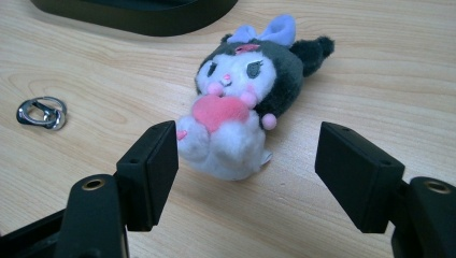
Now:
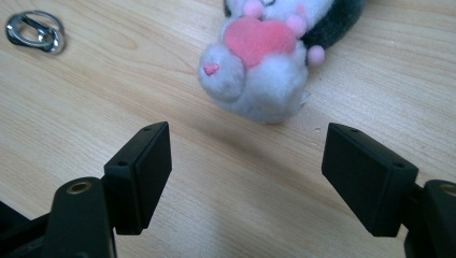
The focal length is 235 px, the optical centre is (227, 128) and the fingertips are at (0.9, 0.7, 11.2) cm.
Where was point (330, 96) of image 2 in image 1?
[291, 154]
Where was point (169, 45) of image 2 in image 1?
[153, 119]
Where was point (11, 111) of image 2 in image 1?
[4, 182]
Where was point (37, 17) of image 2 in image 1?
[45, 101]
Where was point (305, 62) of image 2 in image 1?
[261, 127]
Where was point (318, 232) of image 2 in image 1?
out of view
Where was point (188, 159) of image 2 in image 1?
[167, 219]
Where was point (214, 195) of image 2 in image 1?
[190, 254]
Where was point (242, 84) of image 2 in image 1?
[207, 146]
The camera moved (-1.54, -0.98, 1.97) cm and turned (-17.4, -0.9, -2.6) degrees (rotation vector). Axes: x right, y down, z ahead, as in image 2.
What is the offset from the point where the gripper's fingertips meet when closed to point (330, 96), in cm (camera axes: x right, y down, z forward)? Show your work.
Same point in image 1: (291, 154)
Lens distortion: small
Without the rotation = (291, 154) rotated by (17.4, 0.9, 2.6) degrees = (296, 85)
Shift in x = 296 - 330 = -34 px
Pixels from centre = 296 - 227 = 69 px
Depth = (focal length * move right - pixels from centre * move ahead) / shift = (235 * (-1.54) - 69 * 1.97) / (-34) = (-361.9 - 135.93) / (-34) = -497.83 / (-34) = 14.6 cm
Right of the camera = (x - centre x) * depth / focal length = (330 - 227) * 14.6 / 235 = 6.4 cm
Down from the camera = (y - centre y) * depth / focal length = (96 - 128) * 14.6 / 235 = -2.0 cm
Offset = (right, down, depth) - fingertips = (6.4, -2.0, 14.6) - (0.9, 0.7, 11.2) = (5.5, -2.7, 3.4) cm
Would the fingertips close on that exact spot? no
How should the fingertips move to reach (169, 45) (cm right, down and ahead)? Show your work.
Same point in image 1: (153, 119)
Lens distortion: small
Without the rotation = (153, 119) rotated by (17.4, 0.9, 2.6) degrees = (155, 41)
Shift in x = 155 - 169 = -14 px
Pixels from centre = 155 - 227 = -72 px
Depth = (focal length * move right - pixels from centre * move ahead) / shift = (235 * (-1.54) - (-72) * 1.97) / (-14) = (-361.9 - (-141.84)) / (-14) = -220.06 / (-14) = 15.7 cm
Right of the camera = (x - centre x) * depth / focal length = (169 - 227) * 15.7 / 235 = -3.9 cm
Down from the camera = (y - centre y) * depth / focal length = (45 - 128) * 15.7 / 235 = -5.5 cm
Offset = (right, down, depth) - fingertips = (-3.9, -5.5, 15.7) - (0.9, 0.7, 11.2) = (-4.8, -6.2, 4.5) cm
Would the fingertips close on that exact spot? no
